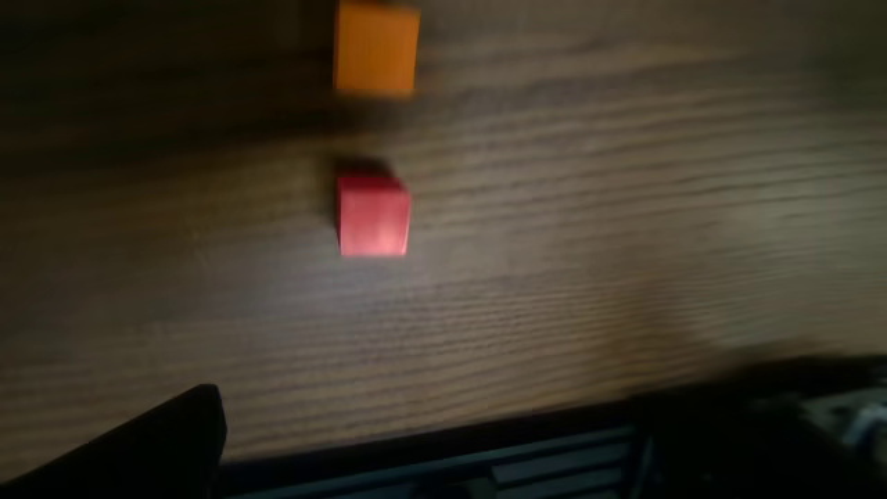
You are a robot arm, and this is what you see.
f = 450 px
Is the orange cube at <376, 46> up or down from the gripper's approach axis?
up

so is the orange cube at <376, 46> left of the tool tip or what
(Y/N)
Y

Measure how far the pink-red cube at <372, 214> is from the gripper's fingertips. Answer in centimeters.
8.7 cm

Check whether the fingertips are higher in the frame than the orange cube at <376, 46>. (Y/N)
N

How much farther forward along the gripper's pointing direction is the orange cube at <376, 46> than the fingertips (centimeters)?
8.8 cm

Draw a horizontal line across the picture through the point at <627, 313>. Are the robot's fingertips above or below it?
below

